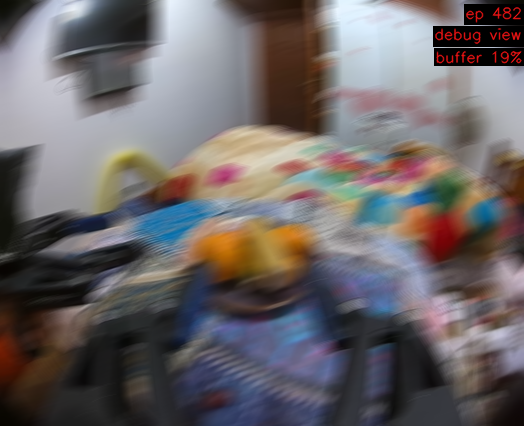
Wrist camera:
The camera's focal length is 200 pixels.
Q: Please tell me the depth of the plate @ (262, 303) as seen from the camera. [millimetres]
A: 232 millimetres
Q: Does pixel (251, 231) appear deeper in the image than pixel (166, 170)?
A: no
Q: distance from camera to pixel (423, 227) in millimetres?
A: 410 millimetres
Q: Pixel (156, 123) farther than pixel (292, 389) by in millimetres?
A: 1134 millimetres
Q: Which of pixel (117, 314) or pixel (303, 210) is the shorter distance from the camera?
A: pixel (117, 314)
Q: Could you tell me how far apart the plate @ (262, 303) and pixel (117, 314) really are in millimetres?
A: 212 millimetres
